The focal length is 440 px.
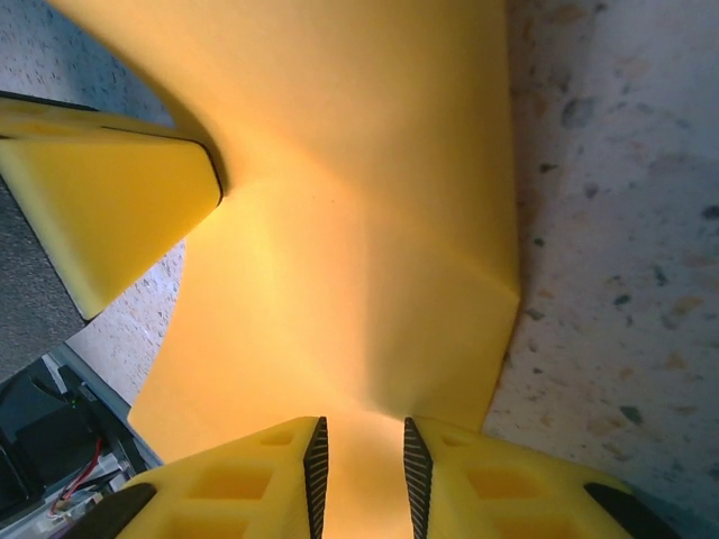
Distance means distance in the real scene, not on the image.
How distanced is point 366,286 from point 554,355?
35 mm

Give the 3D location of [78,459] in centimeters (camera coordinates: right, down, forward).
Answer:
(-27.2, 17.8, 41.7)

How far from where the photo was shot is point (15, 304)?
0.080m

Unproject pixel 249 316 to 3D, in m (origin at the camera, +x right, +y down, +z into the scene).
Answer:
(-0.031, 0.012, 0.123)

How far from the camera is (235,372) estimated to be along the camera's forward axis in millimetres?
146

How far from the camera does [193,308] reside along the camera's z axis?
14.8cm

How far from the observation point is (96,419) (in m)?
0.423

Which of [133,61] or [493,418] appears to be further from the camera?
[133,61]

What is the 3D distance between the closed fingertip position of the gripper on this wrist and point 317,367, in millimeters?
22

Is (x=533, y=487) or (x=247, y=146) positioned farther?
(x=247, y=146)

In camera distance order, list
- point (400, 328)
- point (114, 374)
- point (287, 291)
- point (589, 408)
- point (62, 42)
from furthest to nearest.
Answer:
point (114, 374)
point (62, 42)
point (287, 291)
point (400, 328)
point (589, 408)

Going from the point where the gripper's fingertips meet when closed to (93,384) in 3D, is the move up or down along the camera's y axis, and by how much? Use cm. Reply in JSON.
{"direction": "down", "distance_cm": 6.7}

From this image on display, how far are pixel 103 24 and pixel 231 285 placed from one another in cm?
7.3

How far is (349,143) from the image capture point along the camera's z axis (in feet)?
0.235

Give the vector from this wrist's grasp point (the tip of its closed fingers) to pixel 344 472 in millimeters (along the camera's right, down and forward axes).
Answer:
(-6, 19, 26)

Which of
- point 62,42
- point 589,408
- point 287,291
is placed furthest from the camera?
point 62,42

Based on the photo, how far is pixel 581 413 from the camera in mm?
64

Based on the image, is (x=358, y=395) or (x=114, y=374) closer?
(x=358, y=395)

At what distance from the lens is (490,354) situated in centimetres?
7.1

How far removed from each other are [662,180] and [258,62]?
0.215 feet

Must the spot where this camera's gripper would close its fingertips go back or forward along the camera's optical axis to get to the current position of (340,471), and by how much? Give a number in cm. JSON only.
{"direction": "forward", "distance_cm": 2.8}

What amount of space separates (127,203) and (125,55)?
52 millimetres

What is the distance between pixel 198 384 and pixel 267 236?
0.338ft

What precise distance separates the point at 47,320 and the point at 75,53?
0.097 meters

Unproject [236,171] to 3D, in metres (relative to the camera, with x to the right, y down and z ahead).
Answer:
(-0.028, -0.023, 0.098)

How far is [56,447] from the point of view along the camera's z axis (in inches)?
16.16

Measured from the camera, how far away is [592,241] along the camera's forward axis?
0.174 feet
